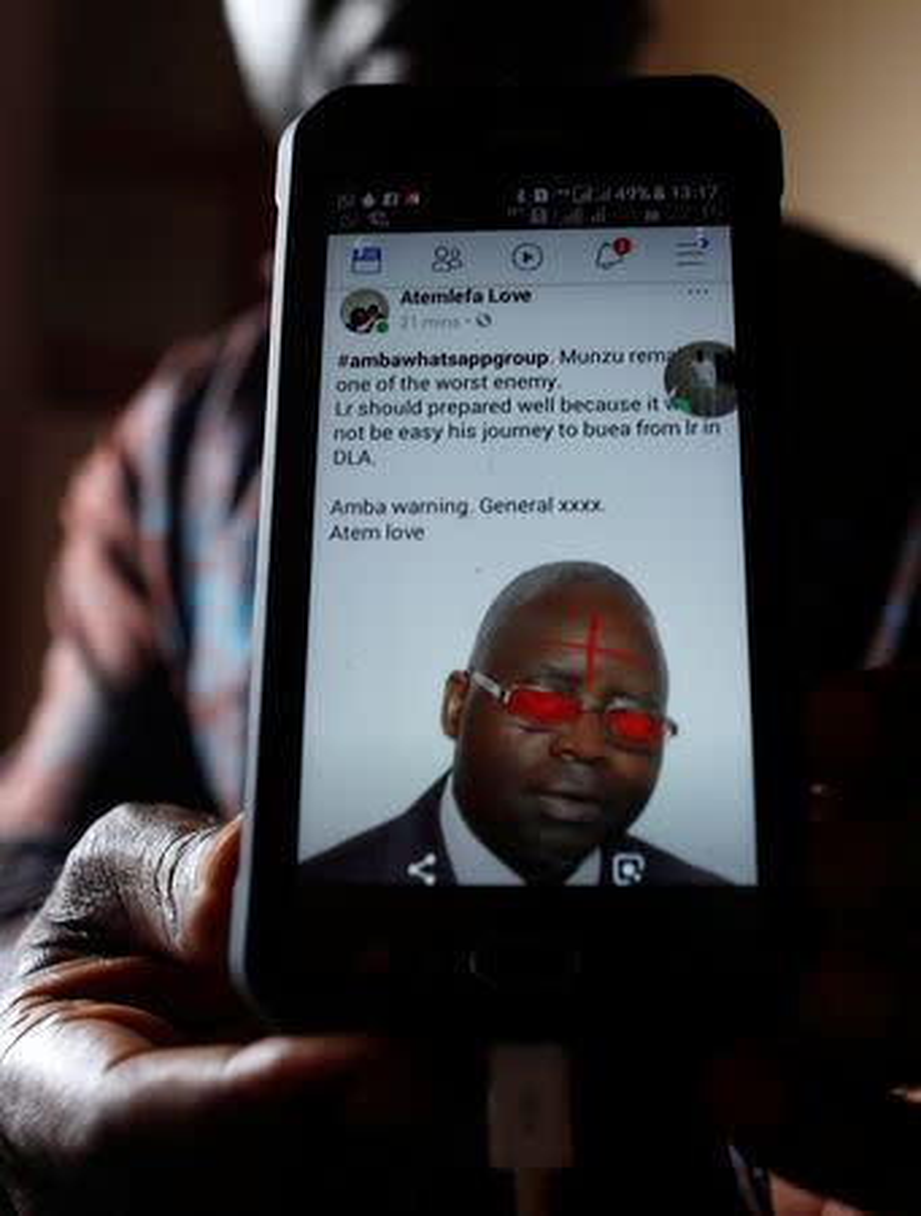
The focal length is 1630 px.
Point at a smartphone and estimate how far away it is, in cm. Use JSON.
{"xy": [517, 549], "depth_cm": 26.0}
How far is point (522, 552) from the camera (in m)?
0.260
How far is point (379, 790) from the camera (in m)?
0.253
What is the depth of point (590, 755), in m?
0.251
